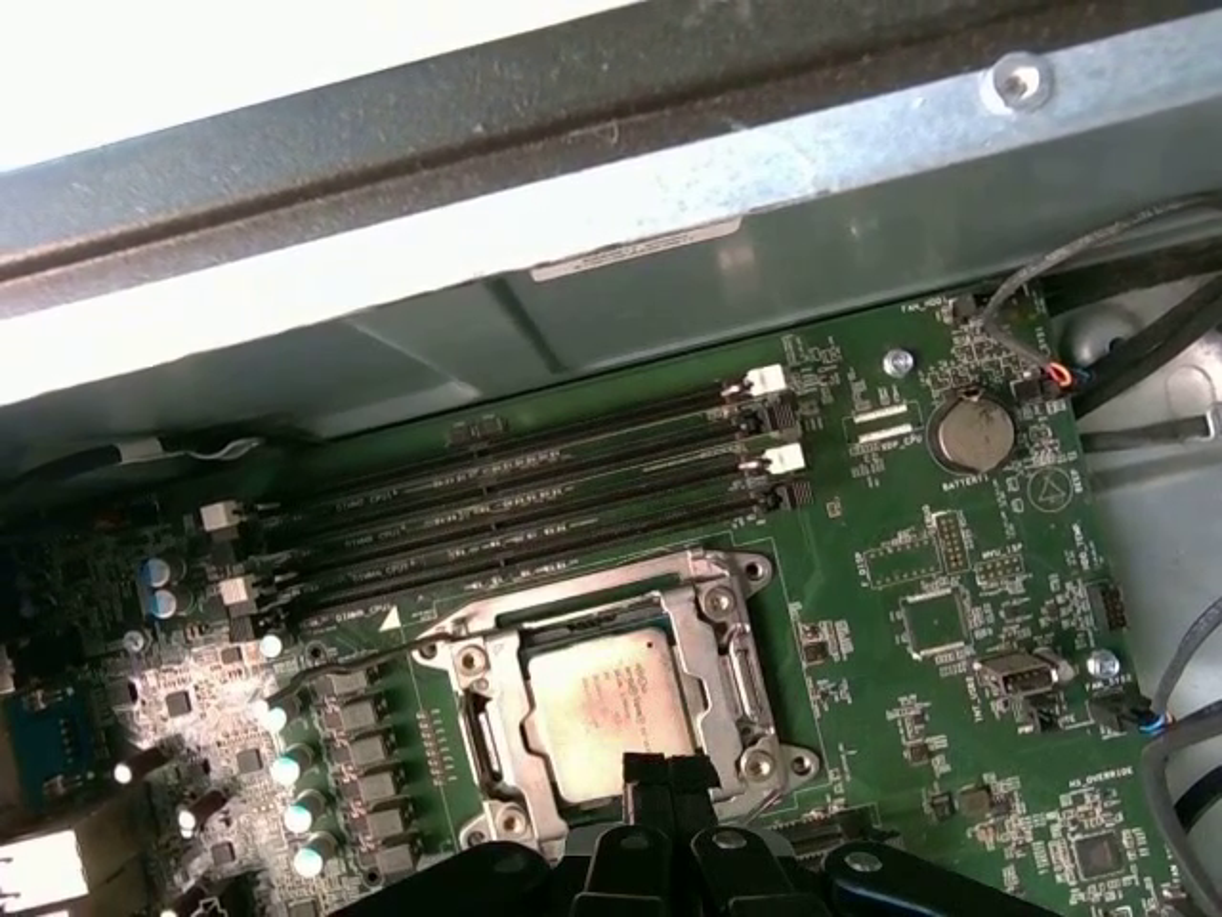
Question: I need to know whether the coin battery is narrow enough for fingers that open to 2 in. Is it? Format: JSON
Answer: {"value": true}

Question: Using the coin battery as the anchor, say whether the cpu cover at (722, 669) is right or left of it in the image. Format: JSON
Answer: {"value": "left"}

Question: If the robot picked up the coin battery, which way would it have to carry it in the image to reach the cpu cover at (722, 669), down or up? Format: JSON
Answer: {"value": "down"}

